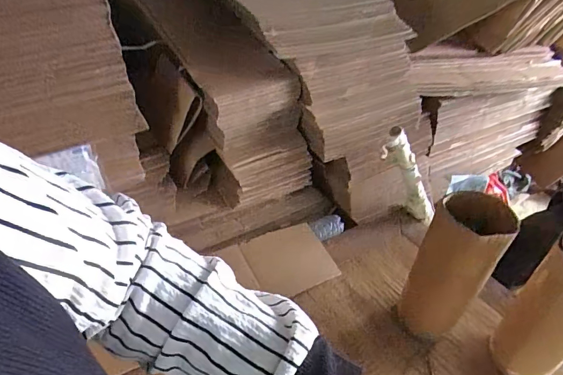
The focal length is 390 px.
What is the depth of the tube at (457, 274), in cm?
75.2
